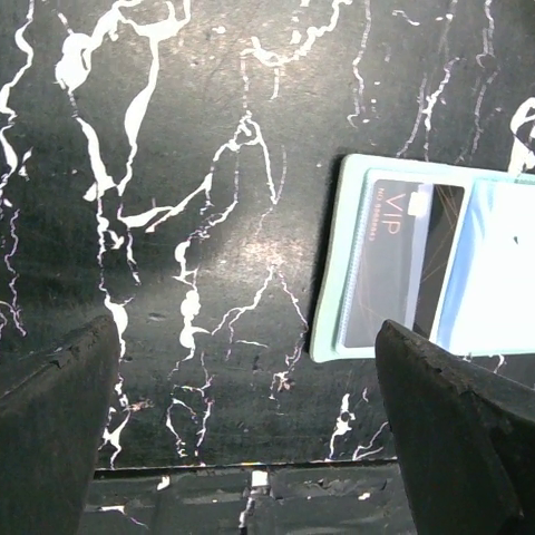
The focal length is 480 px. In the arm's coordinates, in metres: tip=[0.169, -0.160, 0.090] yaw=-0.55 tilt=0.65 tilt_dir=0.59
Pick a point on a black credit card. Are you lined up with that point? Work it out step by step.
Black credit card: pixel (408, 217)
Going straight down, the gripper lands at: (197, 264)
Offset right in the picture ≈ 0.100 m
Offset up in the picture ≈ 0.018 m
Picture right, in the arm's axes = (cos(yaw), sin(yaw)) = (cos(-0.55), sin(-0.55)) = (0.853, -0.523)
Picture up, in the arm's axes = (-sin(yaw), cos(yaw)) = (0.523, 0.853)
Move = offset right × picture right + offset up × picture up = 0.100 × (0.853, -0.523) + 0.018 × (0.523, 0.853) = (0.095, -0.037) m
New position = tip + move = (0.169, -0.160) + (0.095, -0.037) = (0.264, -0.197) m
Distance to move = √(0.095² + (-0.037)²) = 0.102 m
Lined up (within 0.02 m)? 0.102 ≥ 0.02, so no
